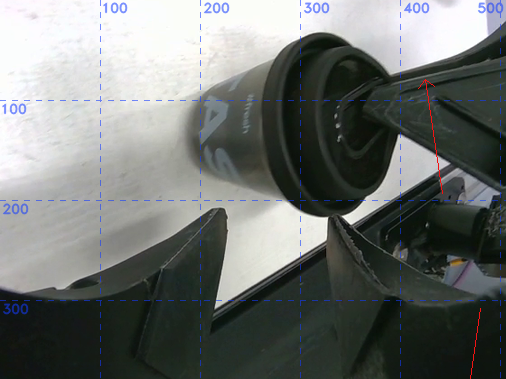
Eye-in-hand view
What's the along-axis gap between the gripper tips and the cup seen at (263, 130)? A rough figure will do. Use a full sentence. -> The forward distance from the fingertips along the gripper's pointing direction to the cup seen at (263, 130) is 0.03 meters.
